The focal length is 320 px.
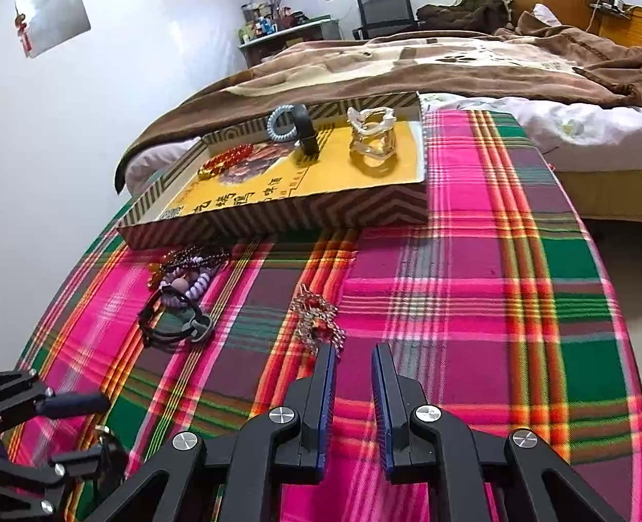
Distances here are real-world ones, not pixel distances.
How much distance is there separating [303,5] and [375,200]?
9.488ft

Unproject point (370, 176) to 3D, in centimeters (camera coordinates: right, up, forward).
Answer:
(4.4, 7.6, 27.5)

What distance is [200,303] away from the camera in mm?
222

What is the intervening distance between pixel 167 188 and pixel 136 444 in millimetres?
325

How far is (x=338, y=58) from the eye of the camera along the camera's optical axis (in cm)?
93.6

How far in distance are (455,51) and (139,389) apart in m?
1.337

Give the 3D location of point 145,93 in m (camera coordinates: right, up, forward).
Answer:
(-1.015, 0.946, 1.402)

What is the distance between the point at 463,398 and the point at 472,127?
30.6 cm

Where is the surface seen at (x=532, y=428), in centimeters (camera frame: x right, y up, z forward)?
(9.1, -7.3, 10.1)

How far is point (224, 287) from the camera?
0.746 ft

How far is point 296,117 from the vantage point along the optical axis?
0.308 metres

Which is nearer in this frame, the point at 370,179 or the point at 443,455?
the point at 443,455

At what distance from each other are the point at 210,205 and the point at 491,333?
0.291 meters

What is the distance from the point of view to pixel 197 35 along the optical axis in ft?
5.471

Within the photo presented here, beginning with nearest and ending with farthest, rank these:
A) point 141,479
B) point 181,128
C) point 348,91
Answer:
1. point 141,479
2. point 348,91
3. point 181,128

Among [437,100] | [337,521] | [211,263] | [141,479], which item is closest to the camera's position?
[141,479]

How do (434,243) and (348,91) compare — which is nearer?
(434,243)

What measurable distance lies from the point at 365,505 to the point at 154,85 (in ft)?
6.641

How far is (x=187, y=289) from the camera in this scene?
0.231 metres

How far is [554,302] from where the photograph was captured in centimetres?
13.9

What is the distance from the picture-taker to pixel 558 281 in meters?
0.147

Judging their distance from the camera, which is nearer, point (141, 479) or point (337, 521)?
point (141, 479)

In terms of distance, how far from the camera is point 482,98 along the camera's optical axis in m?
0.494
